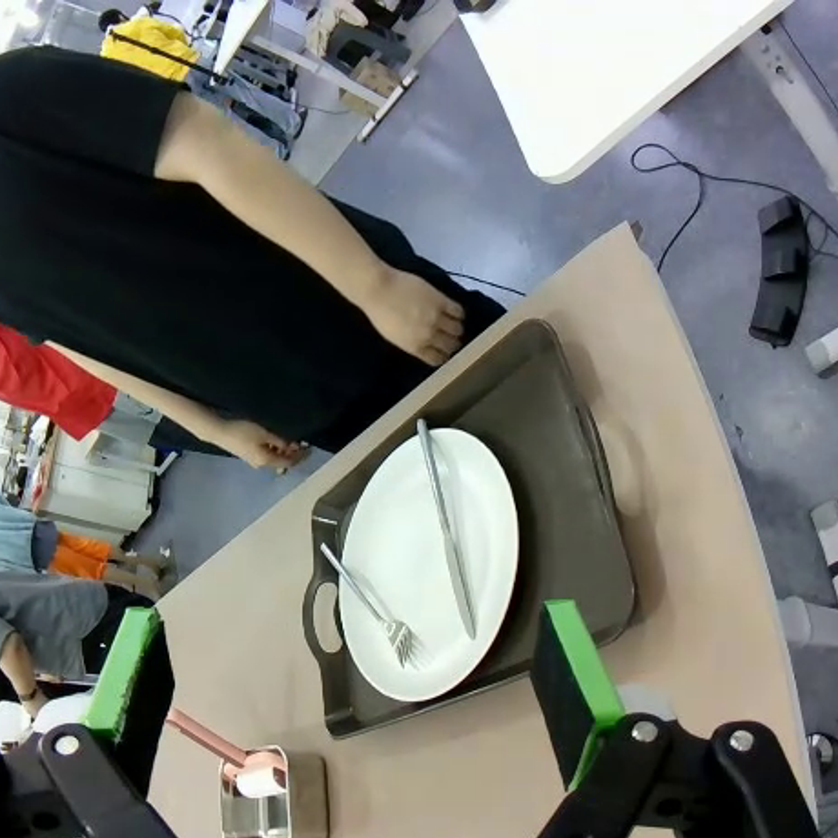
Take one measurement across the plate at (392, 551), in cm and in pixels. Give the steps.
Actual span ≈ 25.4 cm
Edge pixels: (416, 700), (443, 428)
Apparent span = sqrt((443 - 416)^2 + (700 - 428)^2) = 273 px
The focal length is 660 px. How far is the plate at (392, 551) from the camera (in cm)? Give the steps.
Distance = focal length * actual span / apparent span = 660 * 25.4 / 273 = 61.4 cm
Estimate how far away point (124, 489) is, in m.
4.50
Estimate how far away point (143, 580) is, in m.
3.98
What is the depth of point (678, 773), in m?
0.09
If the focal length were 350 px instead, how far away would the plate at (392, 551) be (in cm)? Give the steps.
Distance = focal length * actual span / apparent span = 350 * 25.4 / 273 = 32.6 cm
